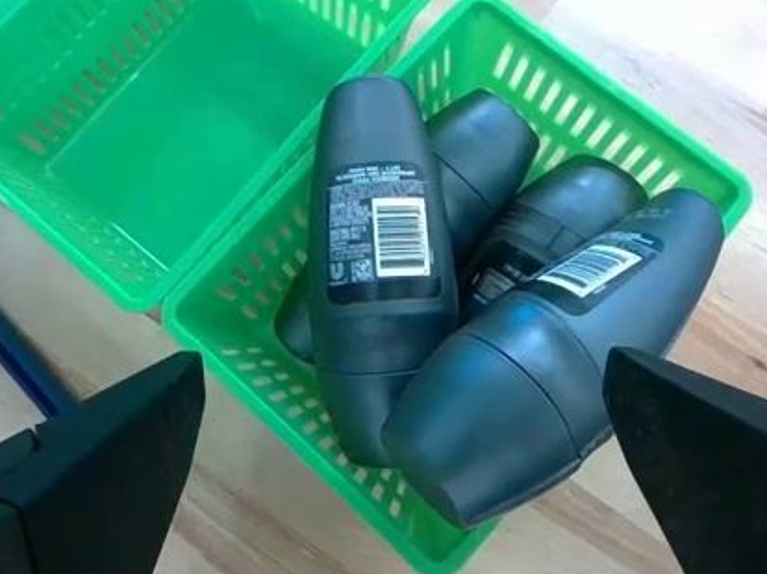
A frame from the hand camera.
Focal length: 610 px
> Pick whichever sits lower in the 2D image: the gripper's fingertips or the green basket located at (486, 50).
the gripper's fingertips
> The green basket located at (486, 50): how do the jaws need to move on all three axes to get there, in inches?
1.3 to the right / 2.3 up / 5.1 forward
